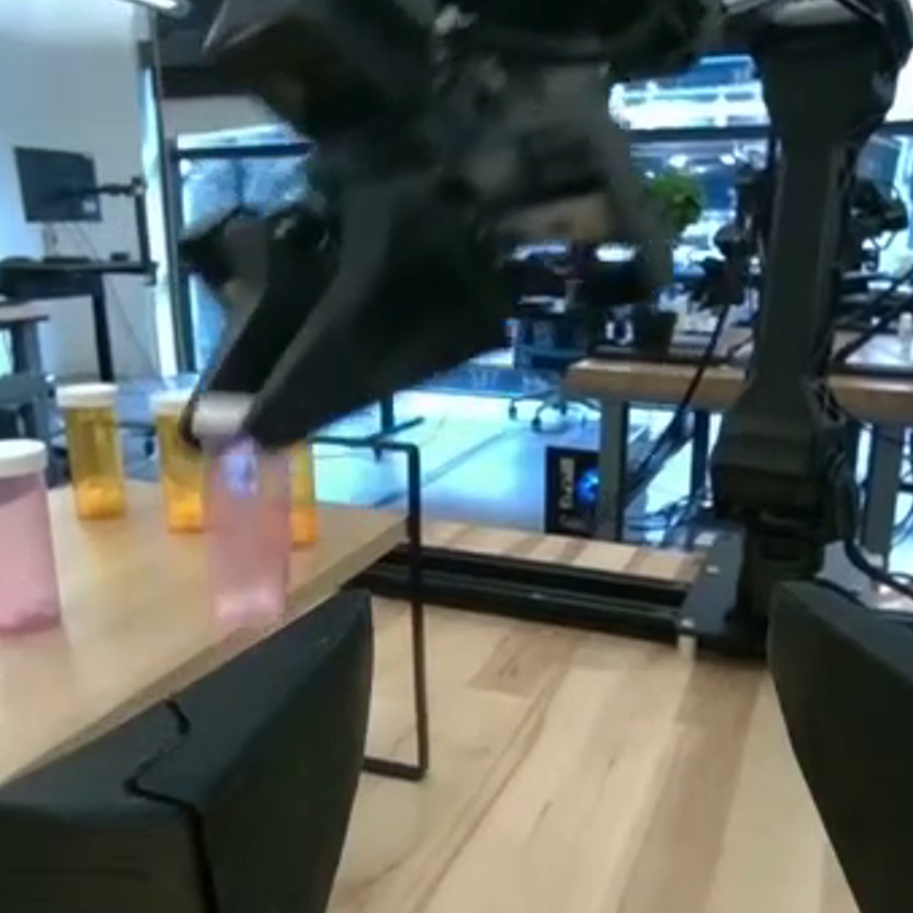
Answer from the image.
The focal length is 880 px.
> When the gripper slides sideways to push the pink medicine bottle at column 249, row 504, which side of the gripper trails, left or right, from the camera's view?
right
> Is a leftward move in the image the correct choice for getting from the cap at column 14, row 456 to the pink medicine bottle at column 249, row 504?
no
